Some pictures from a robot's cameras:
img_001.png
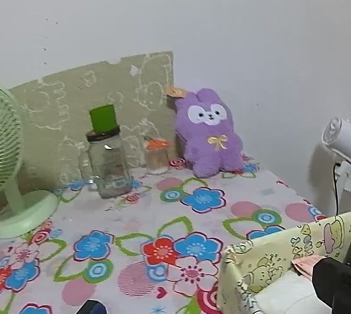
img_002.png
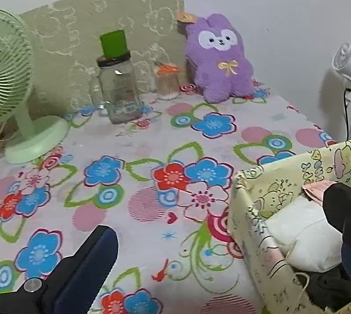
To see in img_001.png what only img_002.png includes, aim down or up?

down

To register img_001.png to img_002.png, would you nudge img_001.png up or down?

up

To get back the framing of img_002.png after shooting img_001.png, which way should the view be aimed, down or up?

down

